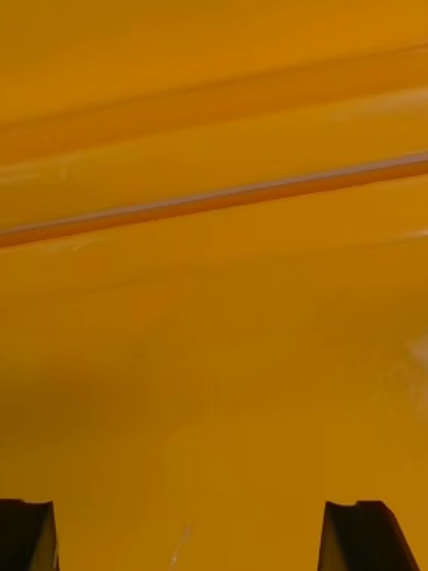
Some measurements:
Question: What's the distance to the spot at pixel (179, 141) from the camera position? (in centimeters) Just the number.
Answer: 13.1

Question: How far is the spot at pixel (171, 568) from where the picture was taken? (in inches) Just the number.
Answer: 10.2

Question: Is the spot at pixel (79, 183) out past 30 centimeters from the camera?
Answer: No.

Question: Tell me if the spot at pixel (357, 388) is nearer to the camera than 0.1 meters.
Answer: No.

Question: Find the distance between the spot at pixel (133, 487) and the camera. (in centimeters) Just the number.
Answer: 24.4

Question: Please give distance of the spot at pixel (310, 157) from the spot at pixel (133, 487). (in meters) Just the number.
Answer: 0.165

